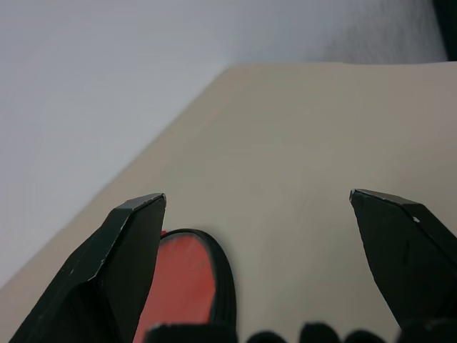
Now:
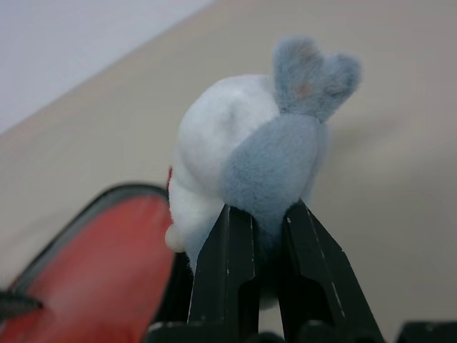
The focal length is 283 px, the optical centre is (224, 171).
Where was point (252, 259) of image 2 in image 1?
on the gripper
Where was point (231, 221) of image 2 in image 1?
on the gripper
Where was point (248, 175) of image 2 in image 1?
out of view
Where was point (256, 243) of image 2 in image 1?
on the gripper
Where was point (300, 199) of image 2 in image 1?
on the gripper
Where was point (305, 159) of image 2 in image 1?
moved
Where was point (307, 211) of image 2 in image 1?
on the gripper
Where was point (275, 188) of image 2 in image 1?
out of view
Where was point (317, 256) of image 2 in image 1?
on the gripper
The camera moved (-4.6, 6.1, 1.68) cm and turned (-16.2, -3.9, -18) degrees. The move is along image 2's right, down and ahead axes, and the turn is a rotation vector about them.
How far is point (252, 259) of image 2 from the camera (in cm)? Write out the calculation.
Match in image 1: it moves with the camera, so can't triangulate
Depth by eye ≈ 6.1 cm
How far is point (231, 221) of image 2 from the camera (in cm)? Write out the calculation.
Match in image 1: it moves with the camera, so can't triangulate
Depth by eye ≈ 6.8 cm
